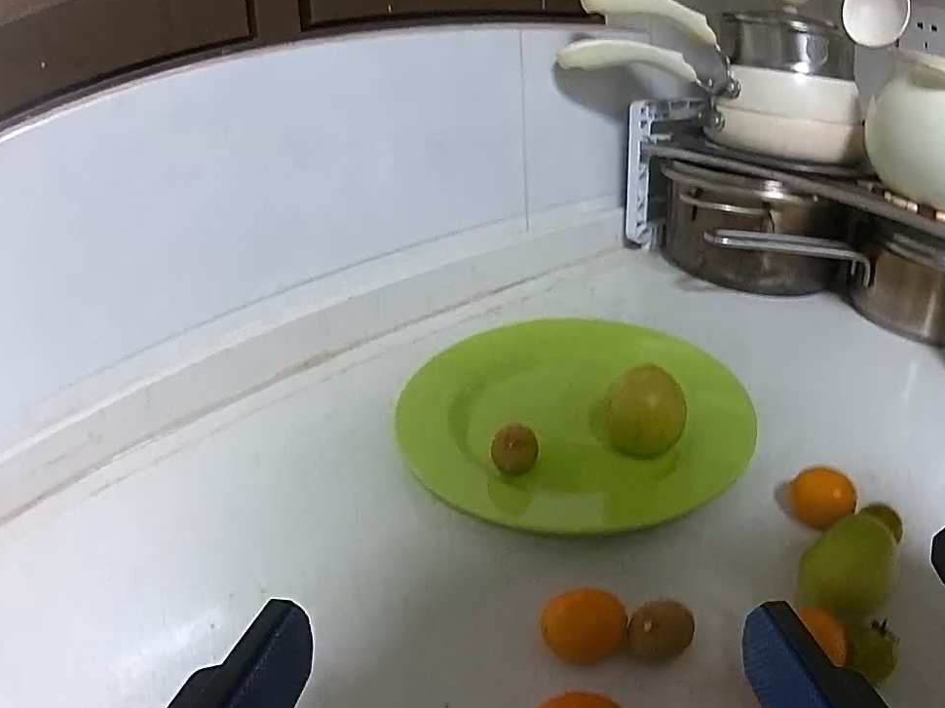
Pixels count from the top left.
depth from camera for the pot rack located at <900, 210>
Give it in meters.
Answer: Estimated at 0.390 meters.
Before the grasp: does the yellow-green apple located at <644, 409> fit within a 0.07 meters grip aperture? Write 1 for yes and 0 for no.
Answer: 1
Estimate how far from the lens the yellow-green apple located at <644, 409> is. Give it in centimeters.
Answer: Around 32.6 centimeters.
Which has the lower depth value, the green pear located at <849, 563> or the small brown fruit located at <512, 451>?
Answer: the green pear
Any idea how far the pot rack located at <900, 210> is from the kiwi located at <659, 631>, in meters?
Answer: Estimated: 0.395 meters.
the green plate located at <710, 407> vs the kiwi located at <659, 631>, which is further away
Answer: That's the green plate.
